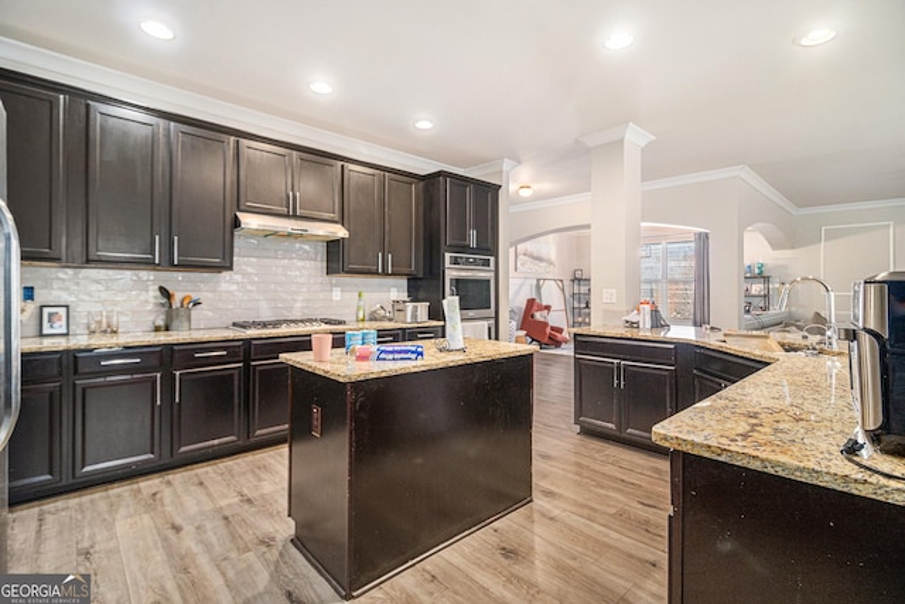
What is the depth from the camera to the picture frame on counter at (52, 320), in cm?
284.6
